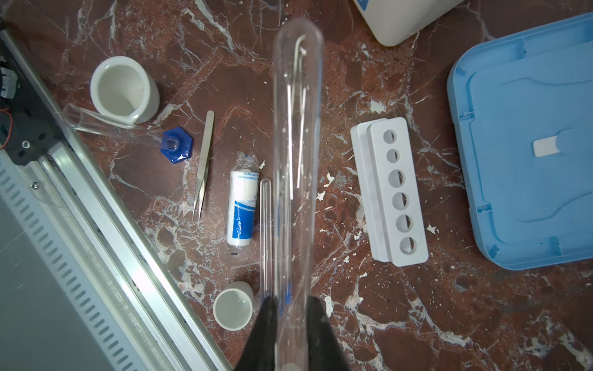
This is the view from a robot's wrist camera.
[request] Is point column 328, row 352 nearer the camera than the white six-hole rack located at column 396, row 193, or is it the reverse?
[reply] Point column 328, row 352
[request] How far is point column 67, row 275 beyond point column 519, row 49 as seen from the camera?
[reply] 4.2 centimeters
[request] What's the depth to point column 470, row 232?
[reply] 25.8 centimeters
[request] I want to know how far point column 527, row 218 is from the camera.
[reply] 24.8 centimeters
